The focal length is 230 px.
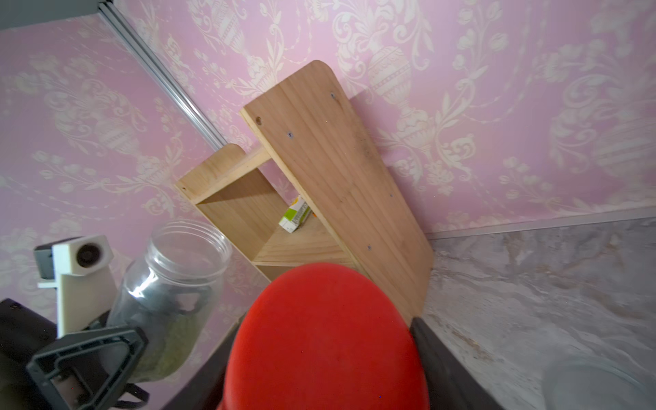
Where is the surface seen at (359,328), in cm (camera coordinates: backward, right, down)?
(-7.9, 1.1, 4.1)

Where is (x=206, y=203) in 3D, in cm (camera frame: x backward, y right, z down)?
(-58.4, -31.0, 0.5)

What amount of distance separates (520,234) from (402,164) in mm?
276

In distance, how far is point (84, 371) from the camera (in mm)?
178

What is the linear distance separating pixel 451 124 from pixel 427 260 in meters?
0.282

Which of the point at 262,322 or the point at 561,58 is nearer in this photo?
the point at 262,322

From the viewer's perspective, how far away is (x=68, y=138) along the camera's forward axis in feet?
1.817

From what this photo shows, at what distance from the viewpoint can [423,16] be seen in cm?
37.0

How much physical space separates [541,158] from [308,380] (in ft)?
1.779

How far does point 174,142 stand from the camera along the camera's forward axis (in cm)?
71.6

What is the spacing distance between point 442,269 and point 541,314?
17.9 cm

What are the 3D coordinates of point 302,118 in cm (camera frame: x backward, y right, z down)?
(-33.2, -3.7, -11.2)

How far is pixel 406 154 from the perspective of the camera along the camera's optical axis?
530 mm

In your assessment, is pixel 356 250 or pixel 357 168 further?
pixel 357 168

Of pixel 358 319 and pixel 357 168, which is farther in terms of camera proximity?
pixel 357 168

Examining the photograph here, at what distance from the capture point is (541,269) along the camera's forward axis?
409 mm

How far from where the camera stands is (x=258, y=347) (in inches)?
2.57

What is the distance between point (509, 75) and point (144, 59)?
2.987 ft

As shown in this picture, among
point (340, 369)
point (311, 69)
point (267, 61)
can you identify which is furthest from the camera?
point (267, 61)

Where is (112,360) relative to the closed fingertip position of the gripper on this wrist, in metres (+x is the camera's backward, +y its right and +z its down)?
(-0.089, -0.173, 0.068)

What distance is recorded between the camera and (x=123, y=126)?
63.3 centimetres

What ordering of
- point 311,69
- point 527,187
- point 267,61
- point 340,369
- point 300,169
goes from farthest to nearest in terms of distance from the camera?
1. point 267,61
2. point 527,187
3. point 311,69
4. point 300,169
5. point 340,369

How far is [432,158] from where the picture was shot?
508mm

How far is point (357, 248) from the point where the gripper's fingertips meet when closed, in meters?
0.279

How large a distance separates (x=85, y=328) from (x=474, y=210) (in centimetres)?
66.4

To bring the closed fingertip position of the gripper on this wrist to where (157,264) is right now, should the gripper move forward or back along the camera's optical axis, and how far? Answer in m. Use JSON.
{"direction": "forward", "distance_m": 0.074}

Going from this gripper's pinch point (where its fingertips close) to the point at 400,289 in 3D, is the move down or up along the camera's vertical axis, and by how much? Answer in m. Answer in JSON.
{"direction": "down", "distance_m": 0.106}
